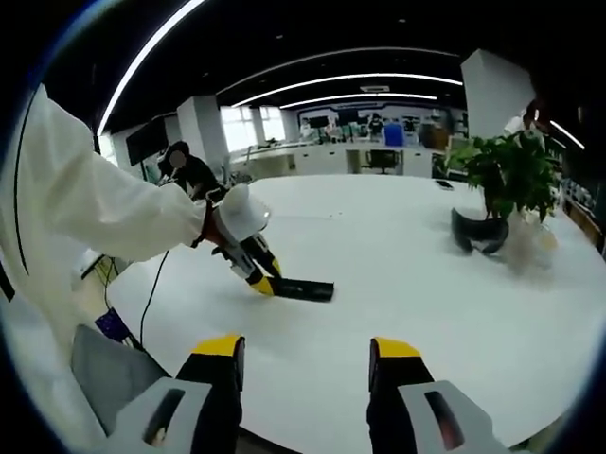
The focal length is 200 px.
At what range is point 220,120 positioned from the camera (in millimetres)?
3361

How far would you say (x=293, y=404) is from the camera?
0.19 metres

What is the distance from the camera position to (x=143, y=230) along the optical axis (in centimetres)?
21.8

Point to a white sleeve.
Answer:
[85, 208]

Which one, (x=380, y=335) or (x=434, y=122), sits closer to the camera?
(x=380, y=335)

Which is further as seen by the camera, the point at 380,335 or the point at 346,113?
the point at 346,113

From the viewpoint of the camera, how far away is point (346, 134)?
4.42 metres

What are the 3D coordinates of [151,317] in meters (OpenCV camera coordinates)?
(-0.358, 0.174, 0.344)

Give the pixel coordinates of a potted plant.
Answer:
[507,175]

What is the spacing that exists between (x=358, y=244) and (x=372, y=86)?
18.230ft

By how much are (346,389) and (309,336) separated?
0.10 meters

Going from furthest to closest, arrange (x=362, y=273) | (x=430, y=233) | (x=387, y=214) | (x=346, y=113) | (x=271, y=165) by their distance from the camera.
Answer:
1. (x=346, y=113)
2. (x=271, y=165)
3. (x=387, y=214)
4. (x=430, y=233)
5. (x=362, y=273)

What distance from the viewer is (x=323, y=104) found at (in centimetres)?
463.2

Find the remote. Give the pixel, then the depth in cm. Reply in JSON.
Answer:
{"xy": [305, 289], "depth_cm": 36.2}

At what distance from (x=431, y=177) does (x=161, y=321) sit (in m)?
2.84

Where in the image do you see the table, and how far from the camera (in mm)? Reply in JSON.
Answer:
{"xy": [454, 303], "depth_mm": 273}

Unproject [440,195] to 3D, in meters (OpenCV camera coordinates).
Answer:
(0.574, -0.203, 0.683)

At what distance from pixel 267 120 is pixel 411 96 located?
398.4 centimetres

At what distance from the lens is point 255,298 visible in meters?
0.37

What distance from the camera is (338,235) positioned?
52.7 centimetres

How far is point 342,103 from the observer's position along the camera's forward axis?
14.559 ft
